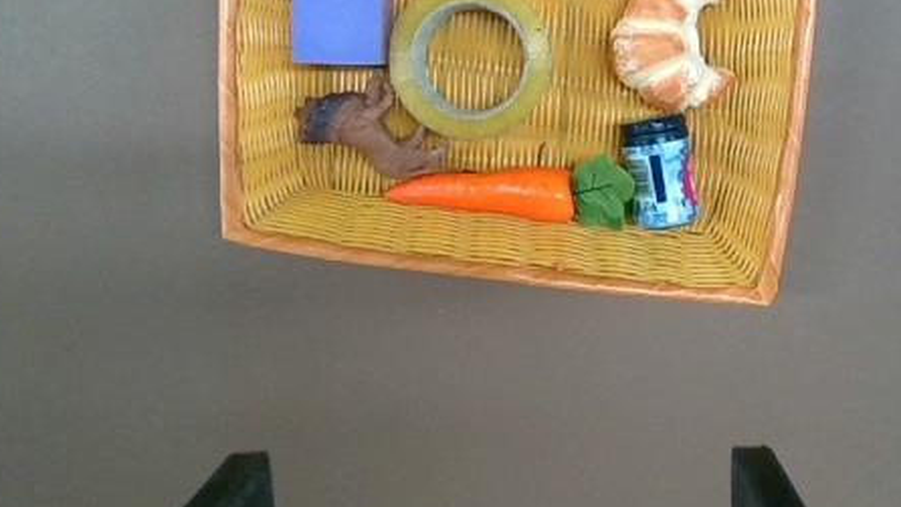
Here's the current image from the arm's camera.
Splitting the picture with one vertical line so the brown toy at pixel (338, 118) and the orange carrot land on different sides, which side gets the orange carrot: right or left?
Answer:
Right
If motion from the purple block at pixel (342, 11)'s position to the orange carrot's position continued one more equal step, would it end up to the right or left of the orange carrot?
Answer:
Right
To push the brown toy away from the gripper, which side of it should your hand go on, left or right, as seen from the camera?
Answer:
Right
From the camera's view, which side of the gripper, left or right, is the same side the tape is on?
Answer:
Left
